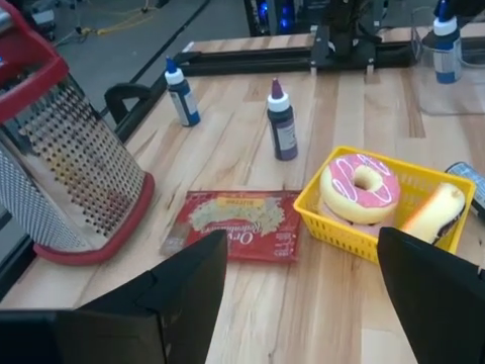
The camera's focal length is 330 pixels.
**Question:** If the upright red-handled grater had been mistakenly moved to exactly where the pink frosted donut is, which way would it need to go back in the image, right or left?
**Answer:** Left

**Question:** If you scanned the image starting at its left edge, which would you reach last, the pink frosted donut or the upright red-handled grater?
**Answer:** The pink frosted donut

